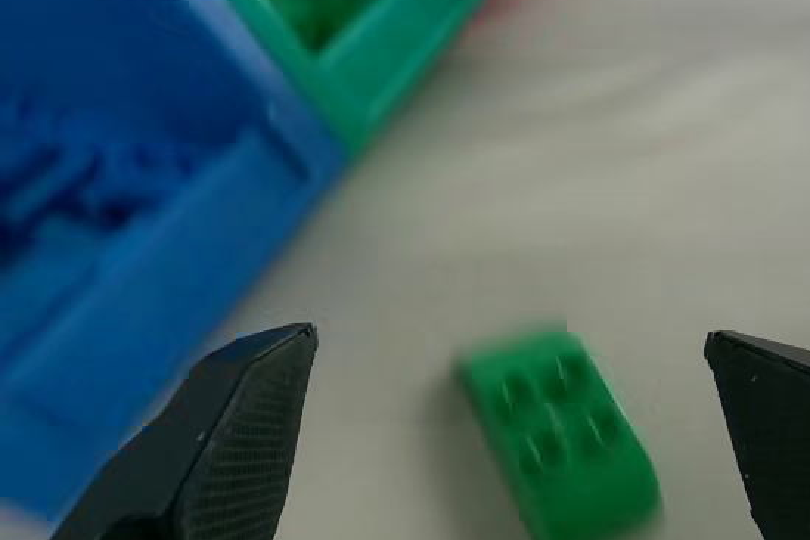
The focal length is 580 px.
Operator: So how long's the block at (561, 441)? Answer in metres. Roughly is fine.
Robot: Approximately 0.06 m
Operator: Check whether the width of the block at (561, 441) is under 0.08 m. Reply YES or NO.
Robot: YES
